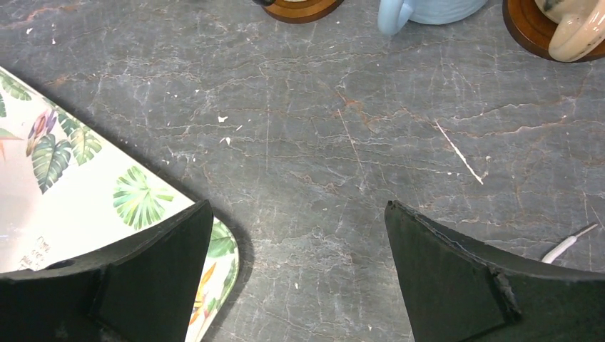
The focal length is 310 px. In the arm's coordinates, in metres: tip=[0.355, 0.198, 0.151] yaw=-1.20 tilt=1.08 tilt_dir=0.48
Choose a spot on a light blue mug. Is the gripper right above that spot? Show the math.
Light blue mug: at (435, 13)
Going straight down, the gripper lands at: (330, 217)
Gap right in the picture ≈ 0.100 m
Gap up in the picture ≈ 0.176 m
Picture right, in the arm's axes = (cos(yaw), sin(yaw)) = (cos(-1.20), sin(-1.20)) = (0.362, -0.932)
Picture up, in the arm's axes = (-sin(yaw), cos(yaw)) = (0.932, 0.362)
Move = gap right × picture right + gap up × picture up = 0.100 × (0.362, -0.932) + 0.176 × (0.932, 0.362) = (0.200, -0.029) m
Target = tip + move = (0.355, 0.198) + (0.200, -0.029) = (0.555, 0.169) m
Distance to move = √(0.200² + (-0.029)²) = 0.202 m
Lined up (within 0.02 m)? 0.202 ≥ 0.02, so no
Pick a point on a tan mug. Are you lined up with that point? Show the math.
Tan mug: at (578, 14)
Going straight down, the gripper lands at: (330, 217)
Gap right in the picture ≈ 0.182 m
Gap up in the picture ≈ 0.135 m
Picture right, in the arm's axes = (cos(yaw), sin(yaw)) = (cos(-1.20), sin(-1.20)) = (0.362, -0.932)
Picture up, in the arm's axes = (-sin(yaw), cos(yaw)) = (0.932, 0.362)
Move = gap right × picture right + gap up × picture up = 0.182 × (0.362, -0.932) + 0.135 × (0.932, 0.362) = (0.192, -0.121) m
Target = tip + move = (0.355, 0.198) + (0.192, -0.121) = (0.547, 0.077) m
Distance to move = √(0.192² + (-0.121)²) = 0.227 m
Lined up (within 0.02 m)? 0.227 ≥ 0.02, so no
